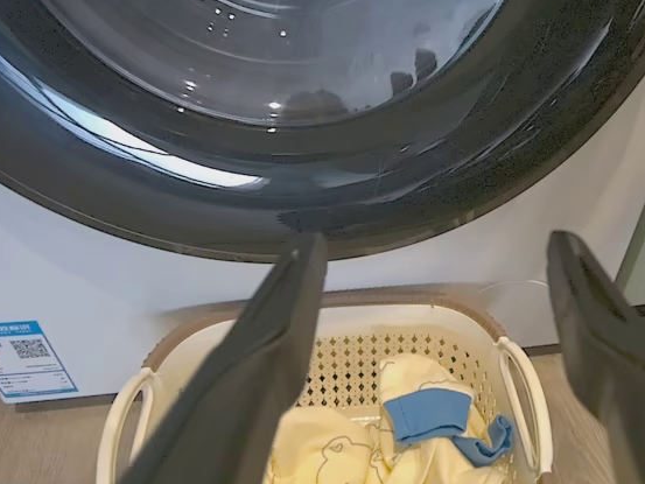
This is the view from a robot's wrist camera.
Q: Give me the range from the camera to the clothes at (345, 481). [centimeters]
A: roughly 47 centimeters
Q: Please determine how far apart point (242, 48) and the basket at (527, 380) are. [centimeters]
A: roughly 31 centimeters
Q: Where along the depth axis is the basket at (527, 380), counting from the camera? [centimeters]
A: roughly 43 centimeters
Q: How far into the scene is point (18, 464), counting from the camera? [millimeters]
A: roughly 617 millimeters
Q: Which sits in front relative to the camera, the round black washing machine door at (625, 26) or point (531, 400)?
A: the round black washing machine door at (625, 26)
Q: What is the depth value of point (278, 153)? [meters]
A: roughly 0.39 meters
